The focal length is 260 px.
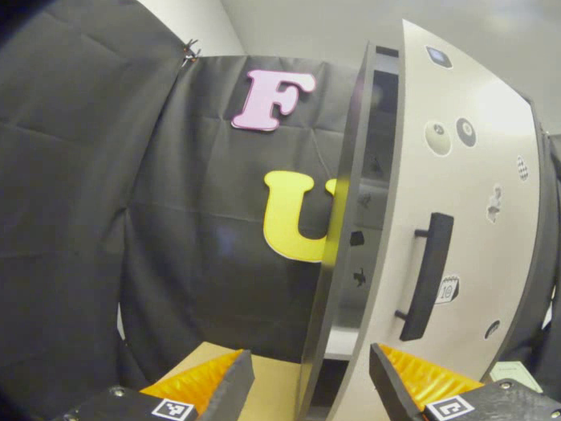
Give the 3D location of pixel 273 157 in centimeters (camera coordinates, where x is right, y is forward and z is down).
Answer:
(-2.9, 89.9, -21.6)

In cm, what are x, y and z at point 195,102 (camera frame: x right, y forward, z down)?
(-36.9, 95.5, -51.4)

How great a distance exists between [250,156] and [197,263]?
1.548ft

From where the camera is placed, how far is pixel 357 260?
0.66 meters

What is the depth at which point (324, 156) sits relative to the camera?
0.89 m

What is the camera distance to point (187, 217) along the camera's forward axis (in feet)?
2.89

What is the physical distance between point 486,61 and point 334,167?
2.11 m

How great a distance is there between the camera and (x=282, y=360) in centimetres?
81.0

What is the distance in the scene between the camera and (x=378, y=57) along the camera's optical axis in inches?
15.88

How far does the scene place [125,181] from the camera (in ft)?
2.79

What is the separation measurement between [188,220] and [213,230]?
103 mm

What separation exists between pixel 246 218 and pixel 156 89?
2.498ft

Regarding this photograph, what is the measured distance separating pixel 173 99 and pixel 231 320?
41.24 inches

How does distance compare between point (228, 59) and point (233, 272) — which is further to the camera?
point (228, 59)

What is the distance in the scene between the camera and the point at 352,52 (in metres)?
1.99

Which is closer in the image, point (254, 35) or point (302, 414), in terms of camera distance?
point (302, 414)

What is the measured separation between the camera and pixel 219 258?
2.817 ft

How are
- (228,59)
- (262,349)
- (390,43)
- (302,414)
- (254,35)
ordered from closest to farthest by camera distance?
1. (302,414)
2. (262,349)
3. (228,59)
4. (390,43)
5. (254,35)

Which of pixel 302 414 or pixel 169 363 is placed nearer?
pixel 302 414

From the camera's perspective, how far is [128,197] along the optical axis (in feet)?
2.86

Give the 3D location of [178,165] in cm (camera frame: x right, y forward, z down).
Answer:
(-38.8, 90.6, -19.2)

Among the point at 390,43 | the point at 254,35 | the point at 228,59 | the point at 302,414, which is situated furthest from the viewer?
the point at 254,35

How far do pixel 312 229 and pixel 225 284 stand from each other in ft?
1.22
